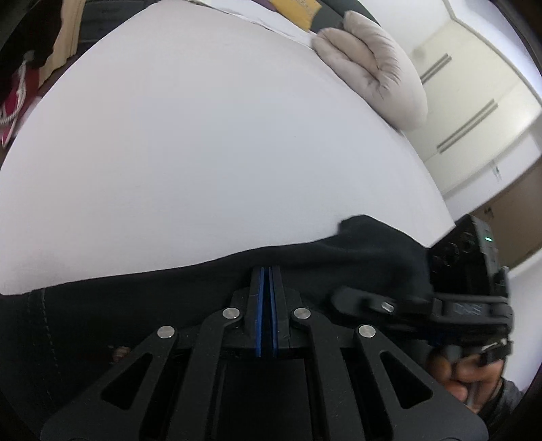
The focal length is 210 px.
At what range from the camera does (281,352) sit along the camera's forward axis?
0.067 meters

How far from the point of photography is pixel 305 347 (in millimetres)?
67

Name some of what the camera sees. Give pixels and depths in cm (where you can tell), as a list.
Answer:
- pants (169,305)
- beige pillow (376,68): 79.3 cm

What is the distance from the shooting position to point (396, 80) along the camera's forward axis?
2.260ft

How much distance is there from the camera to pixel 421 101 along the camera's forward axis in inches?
29.20

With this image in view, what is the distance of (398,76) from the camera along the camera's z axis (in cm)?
66.4

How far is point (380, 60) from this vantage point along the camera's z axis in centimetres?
73.7
